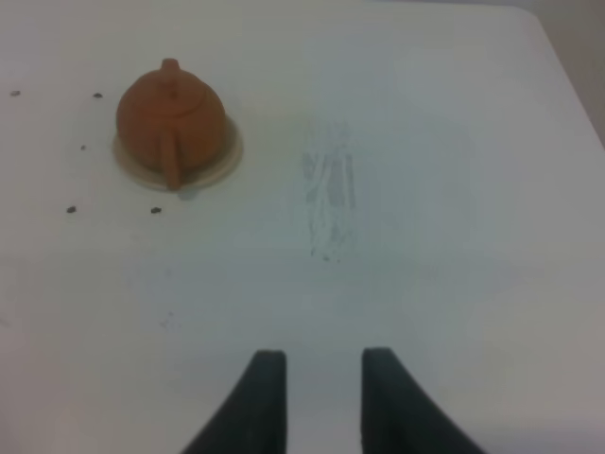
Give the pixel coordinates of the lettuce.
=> I don't see any lettuce in this image.
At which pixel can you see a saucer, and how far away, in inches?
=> (228, 160), 20 inches
